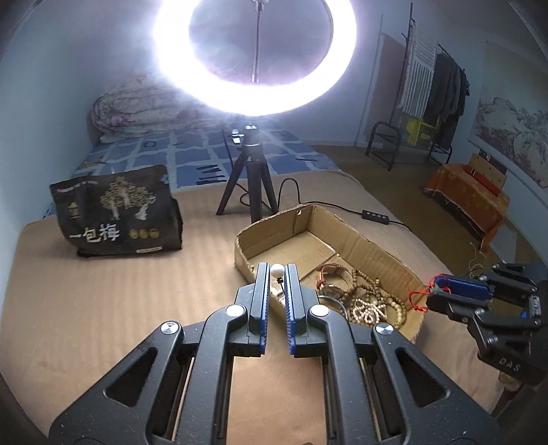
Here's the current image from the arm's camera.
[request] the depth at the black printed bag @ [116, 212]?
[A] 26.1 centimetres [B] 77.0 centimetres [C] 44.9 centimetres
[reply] A
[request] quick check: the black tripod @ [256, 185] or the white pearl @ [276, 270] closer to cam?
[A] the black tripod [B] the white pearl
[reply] B
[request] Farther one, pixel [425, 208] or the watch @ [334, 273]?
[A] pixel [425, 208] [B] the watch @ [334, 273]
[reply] A
